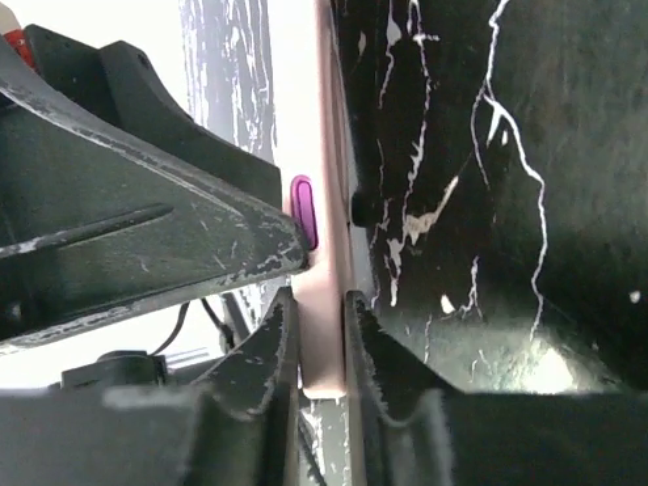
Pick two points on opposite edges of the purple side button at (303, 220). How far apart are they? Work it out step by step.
True span ≈ 1.7 cm
Opposite edges: (298, 176), (307, 245)
Span in the image = sqrt((307 - 298)^2 + (245 - 176)^2) = 70 px
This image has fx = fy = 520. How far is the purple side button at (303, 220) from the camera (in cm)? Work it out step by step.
Distance from the camera = focal length * true span / span in the image = 520 * 1.7 / 70 = 12.6 cm
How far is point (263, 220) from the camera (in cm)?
12.4
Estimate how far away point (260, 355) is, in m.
0.095
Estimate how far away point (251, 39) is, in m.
0.293
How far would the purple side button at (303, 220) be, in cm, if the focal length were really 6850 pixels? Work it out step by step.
Distance from the camera = focal length * true span / span in the image = 6850 * 1.7 / 70 = 166.4 cm
